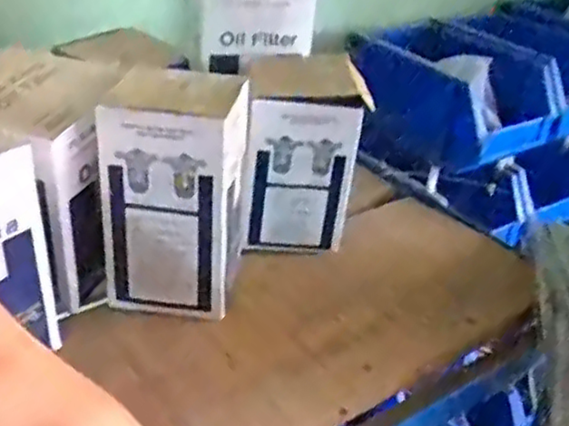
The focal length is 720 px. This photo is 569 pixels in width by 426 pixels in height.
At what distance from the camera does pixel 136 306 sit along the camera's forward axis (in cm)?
52.0

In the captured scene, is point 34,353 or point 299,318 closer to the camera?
point 34,353

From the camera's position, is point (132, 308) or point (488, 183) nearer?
point (132, 308)

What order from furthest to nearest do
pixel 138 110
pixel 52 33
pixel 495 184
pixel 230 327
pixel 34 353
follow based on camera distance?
1. pixel 495 184
2. pixel 52 33
3. pixel 230 327
4. pixel 138 110
5. pixel 34 353

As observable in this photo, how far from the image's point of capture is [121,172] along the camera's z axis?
47.3 centimetres

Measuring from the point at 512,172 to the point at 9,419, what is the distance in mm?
806

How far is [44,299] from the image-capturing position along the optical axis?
0.46 meters

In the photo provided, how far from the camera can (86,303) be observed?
1.740 feet

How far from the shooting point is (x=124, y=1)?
30.89 inches

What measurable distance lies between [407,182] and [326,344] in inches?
18.36

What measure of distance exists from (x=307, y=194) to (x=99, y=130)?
18.4 centimetres

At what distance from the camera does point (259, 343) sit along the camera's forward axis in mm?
502

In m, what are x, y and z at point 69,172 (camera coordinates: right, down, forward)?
(-0.142, -0.027, 0.473)

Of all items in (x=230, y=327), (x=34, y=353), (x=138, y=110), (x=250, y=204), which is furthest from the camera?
(x=250, y=204)

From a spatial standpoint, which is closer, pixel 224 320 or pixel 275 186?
pixel 224 320

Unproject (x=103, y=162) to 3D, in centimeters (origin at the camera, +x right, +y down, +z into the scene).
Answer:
(-12.1, -3.3, 47.5)

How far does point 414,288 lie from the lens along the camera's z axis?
22.82 inches

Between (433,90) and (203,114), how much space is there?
544mm

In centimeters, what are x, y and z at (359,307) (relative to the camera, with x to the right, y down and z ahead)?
(5.6, 7.0, 52.9)

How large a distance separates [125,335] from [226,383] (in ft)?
0.27

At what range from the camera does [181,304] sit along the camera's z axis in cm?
51.5

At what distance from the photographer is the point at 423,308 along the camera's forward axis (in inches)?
22.07

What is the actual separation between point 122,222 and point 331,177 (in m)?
0.17
